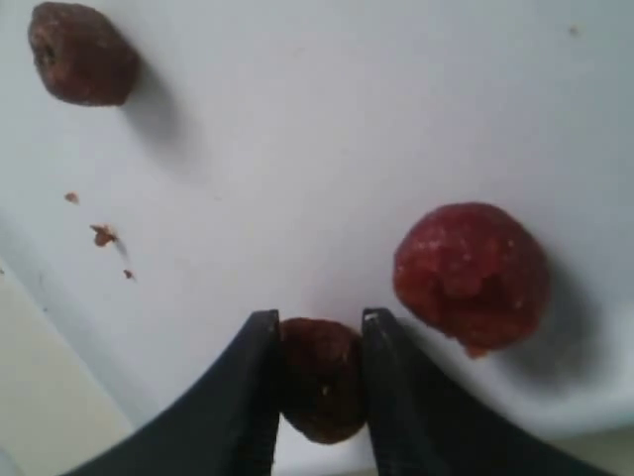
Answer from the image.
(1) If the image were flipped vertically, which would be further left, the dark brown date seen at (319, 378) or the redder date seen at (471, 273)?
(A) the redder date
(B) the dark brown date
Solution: B
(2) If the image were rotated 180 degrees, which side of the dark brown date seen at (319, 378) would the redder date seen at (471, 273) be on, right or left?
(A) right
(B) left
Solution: B
